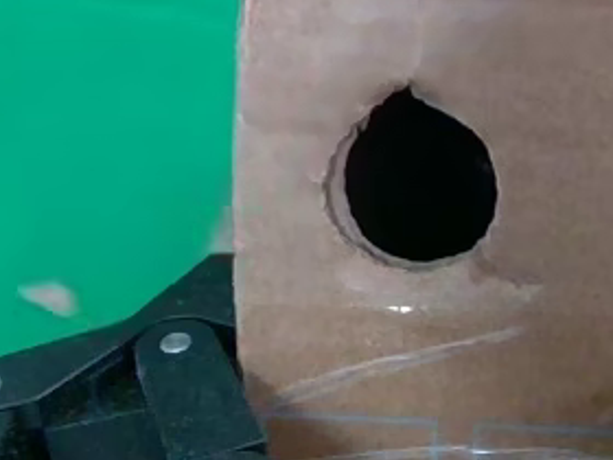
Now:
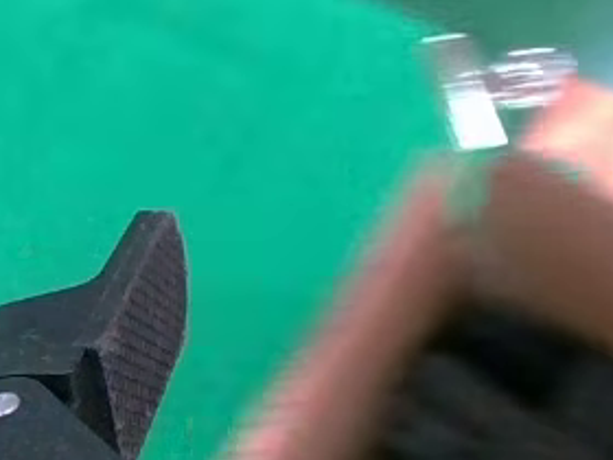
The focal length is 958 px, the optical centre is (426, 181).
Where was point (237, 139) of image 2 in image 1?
[178, 65]
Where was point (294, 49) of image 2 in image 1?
out of view
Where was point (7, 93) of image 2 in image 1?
out of view
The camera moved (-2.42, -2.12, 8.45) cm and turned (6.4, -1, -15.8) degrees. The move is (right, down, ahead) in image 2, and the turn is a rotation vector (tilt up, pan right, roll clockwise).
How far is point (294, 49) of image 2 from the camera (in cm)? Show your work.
Match in image 1: out of view, so can't triangulate
Depth ≈ 51.2 cm
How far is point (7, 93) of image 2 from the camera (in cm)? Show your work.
Match in image 1: out of view, so can't triangulate
Depth ≈ 51.4 cm
